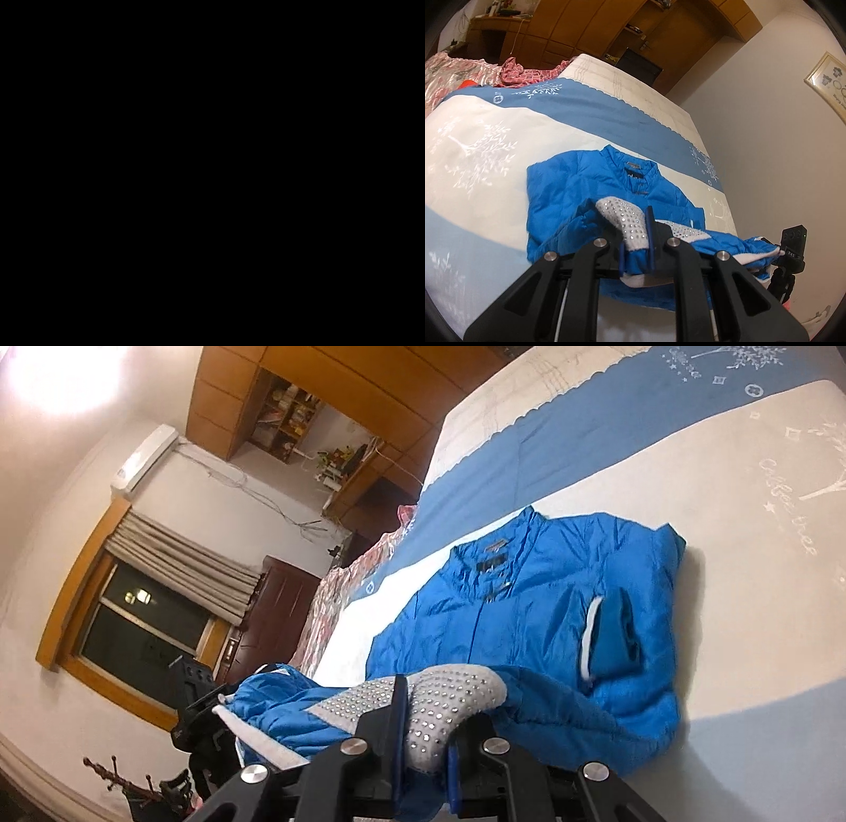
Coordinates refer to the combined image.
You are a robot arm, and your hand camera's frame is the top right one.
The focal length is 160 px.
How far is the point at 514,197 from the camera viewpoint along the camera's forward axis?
24.4cm

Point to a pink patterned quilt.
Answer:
[512,71]

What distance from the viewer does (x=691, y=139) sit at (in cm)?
95.7

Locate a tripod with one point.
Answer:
(793, 247)

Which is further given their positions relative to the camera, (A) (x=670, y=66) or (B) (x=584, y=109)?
(A) (x=670, y=66)

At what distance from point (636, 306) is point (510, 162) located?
0.407 metres

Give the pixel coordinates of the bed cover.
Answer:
[477,147]

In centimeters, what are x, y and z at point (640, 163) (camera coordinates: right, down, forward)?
(1.0, -3.1, 48.4)

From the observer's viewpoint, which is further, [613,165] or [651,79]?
[651,79]

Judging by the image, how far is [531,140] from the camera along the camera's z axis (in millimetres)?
325

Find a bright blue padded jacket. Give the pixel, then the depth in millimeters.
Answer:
(588,189), 315 millimeters

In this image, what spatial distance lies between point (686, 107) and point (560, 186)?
2.290 meters

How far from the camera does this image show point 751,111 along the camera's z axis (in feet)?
4.051

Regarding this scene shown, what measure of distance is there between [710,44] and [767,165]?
88.94 inches

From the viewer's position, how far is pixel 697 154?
872 millimetres

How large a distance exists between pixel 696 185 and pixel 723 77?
1.844 metres

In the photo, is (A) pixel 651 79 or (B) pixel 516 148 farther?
(A) pixel 651 79

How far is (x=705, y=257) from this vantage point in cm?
7.3

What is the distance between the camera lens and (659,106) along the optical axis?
931 mm

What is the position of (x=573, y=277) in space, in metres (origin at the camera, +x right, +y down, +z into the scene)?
(-0.027, 0.043, 0.053)

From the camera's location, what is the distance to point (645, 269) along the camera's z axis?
76mm
